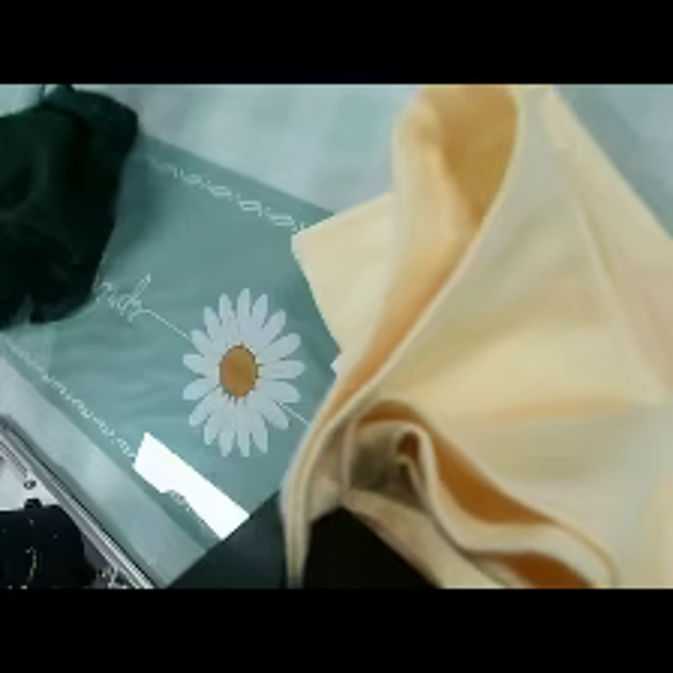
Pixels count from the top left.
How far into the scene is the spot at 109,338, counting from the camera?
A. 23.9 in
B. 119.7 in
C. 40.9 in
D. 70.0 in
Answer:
A
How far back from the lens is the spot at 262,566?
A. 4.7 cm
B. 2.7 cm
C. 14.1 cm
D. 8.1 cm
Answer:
C
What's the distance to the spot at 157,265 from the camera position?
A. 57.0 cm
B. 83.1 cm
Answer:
A
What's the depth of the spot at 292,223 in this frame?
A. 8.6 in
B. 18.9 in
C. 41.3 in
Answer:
B
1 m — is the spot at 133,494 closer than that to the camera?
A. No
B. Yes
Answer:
B
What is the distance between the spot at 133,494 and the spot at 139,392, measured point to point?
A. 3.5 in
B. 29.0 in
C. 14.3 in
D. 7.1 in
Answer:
A
